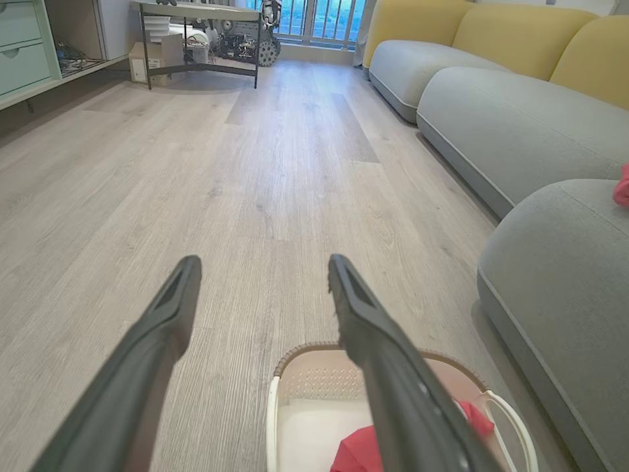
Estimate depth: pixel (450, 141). 1401 mm
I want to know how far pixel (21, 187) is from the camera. 897 mm
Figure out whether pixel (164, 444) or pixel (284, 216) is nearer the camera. Pixel (164, 444)
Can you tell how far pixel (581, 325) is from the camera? 499 mm
